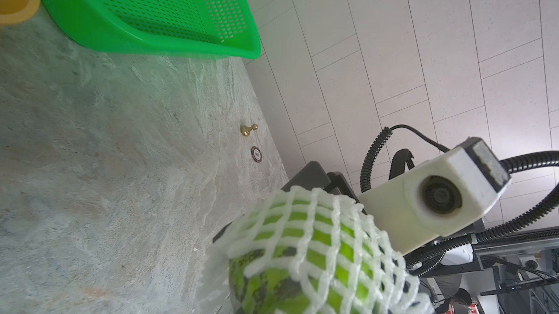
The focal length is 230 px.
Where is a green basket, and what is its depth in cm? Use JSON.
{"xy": [177, 10], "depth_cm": 43.2}
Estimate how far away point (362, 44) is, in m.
0.58
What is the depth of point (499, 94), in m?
0.54
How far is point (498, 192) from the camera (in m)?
0.11
